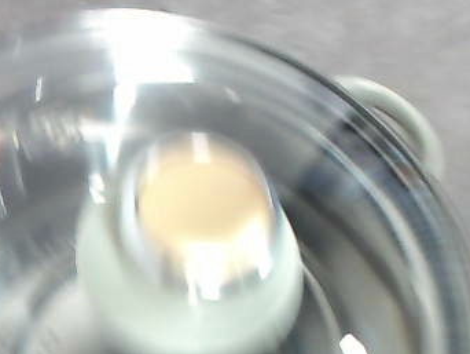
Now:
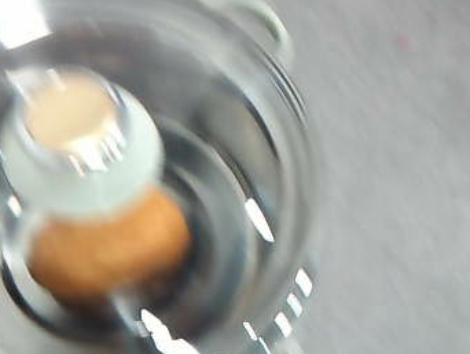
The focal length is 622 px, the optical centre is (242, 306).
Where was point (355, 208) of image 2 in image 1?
out of view
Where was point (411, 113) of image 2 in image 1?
out of view
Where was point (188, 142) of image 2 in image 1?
hidden
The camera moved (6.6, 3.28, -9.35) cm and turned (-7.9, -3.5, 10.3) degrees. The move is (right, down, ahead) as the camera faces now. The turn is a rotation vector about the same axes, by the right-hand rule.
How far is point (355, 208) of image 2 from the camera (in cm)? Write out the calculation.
Same point in image 1: out of view, so can't triangulate
Depth by eye ≈ 47.7 cm
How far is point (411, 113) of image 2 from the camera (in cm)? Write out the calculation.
Same point in image 1: out of view, so can't triangulate
Depth by eye ≈ 50.2 cm
